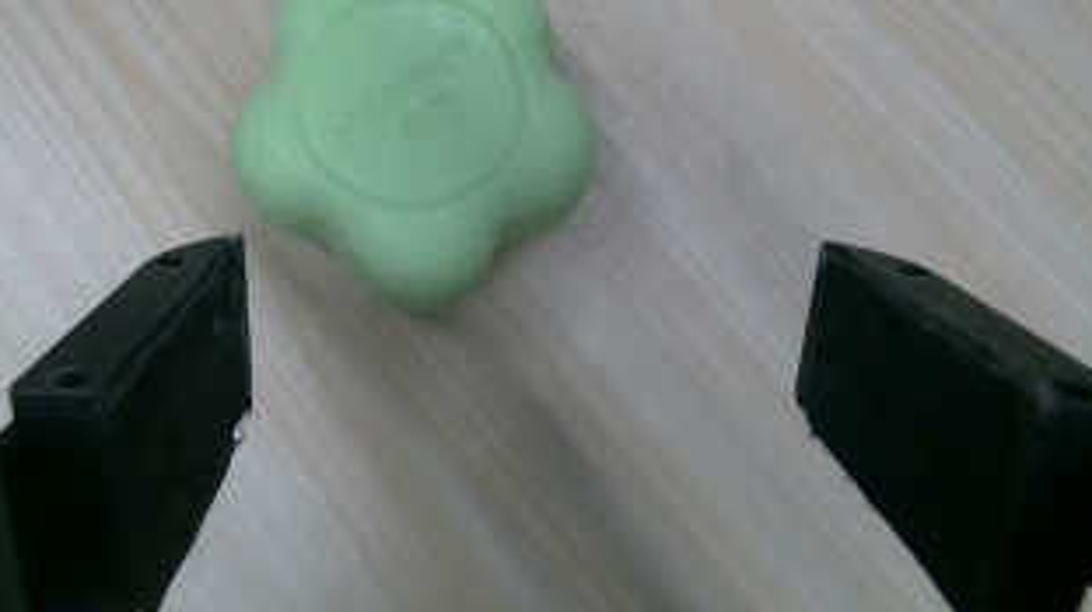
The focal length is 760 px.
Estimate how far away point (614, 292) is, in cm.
15.9
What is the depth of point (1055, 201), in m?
0.166
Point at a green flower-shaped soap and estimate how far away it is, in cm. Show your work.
Pixel: (418, 141)
Endpoints: (280, 18), (562, 213)
Size in pixels = sqrt((562 - 280)^2 + (213 - 18)^2) = 343 px
Real size: about 6.0 cm
Distance from the camera = focal length * real size / size in pixels = 760 * 6.0 / 343 = 13.3 cm
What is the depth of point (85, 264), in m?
0.156
